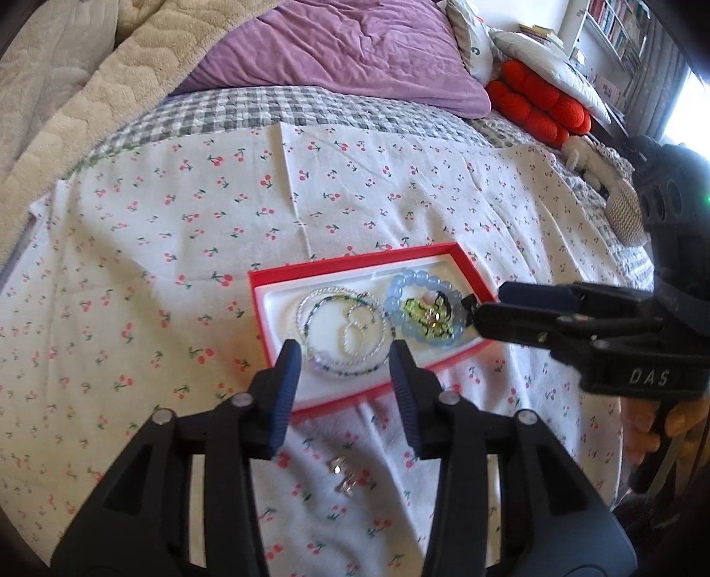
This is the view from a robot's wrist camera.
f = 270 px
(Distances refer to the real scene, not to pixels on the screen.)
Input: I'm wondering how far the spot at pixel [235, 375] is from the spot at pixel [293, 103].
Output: Around 377 mm.
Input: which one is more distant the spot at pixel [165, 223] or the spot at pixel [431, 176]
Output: It's the spot at pixel [431, 176].
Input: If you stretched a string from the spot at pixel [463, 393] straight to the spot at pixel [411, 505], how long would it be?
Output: My estimate is 101 mm.
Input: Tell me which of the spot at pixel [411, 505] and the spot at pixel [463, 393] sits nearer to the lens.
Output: The closer one is the spot at pixel [411, 505].
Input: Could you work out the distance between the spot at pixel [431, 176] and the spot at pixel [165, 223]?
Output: Just about 340 mm.
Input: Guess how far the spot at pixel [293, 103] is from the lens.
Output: Looks like 346 mm.
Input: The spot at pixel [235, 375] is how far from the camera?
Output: I'd estimate 167 mm.
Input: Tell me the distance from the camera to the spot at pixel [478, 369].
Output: Maybe 216 mm.
